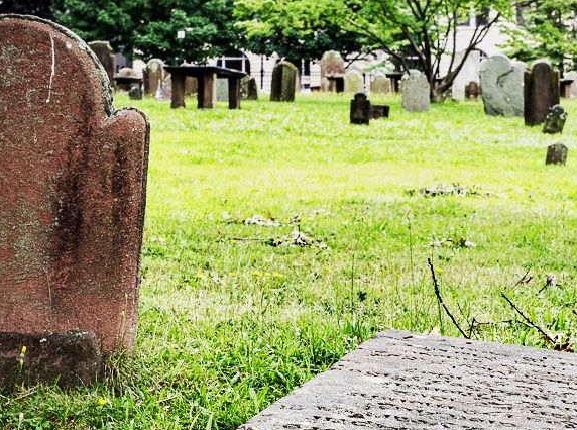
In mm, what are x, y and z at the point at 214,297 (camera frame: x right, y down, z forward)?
(-385, 432, 5535)

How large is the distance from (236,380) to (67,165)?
3.50ft

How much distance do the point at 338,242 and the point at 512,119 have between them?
16.2m

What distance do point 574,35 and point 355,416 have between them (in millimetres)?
36828

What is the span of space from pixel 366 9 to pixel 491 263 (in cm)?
2293

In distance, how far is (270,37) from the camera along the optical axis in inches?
2037

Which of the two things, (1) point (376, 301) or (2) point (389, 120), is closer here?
(1) point (376, 301)

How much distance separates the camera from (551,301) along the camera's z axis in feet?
17.5

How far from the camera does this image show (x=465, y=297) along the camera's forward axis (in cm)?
548

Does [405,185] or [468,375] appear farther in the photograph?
[405,185]

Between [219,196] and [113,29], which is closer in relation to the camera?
[219,196]

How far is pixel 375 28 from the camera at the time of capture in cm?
2871

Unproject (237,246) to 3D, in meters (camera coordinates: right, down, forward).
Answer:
(-0.34, 0.22, 7.24)

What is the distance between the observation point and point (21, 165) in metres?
4.24

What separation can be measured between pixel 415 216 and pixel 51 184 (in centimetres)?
514

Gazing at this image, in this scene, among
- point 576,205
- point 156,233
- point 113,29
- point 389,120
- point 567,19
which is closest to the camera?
point 156,233

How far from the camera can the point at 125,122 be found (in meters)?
4.22

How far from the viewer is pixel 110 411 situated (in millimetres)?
3714

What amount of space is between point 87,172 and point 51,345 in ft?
2.36

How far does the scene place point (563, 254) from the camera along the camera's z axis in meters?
6.96

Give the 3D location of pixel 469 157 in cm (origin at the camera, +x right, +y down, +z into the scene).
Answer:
(258, -81, 1496)

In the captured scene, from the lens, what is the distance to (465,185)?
38.4 ft

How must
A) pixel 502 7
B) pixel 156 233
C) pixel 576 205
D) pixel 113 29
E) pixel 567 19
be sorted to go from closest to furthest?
pixel 156 233 → pixel 576 205 → pixel 502 7 → pixel 567 19 → pixel 113 29
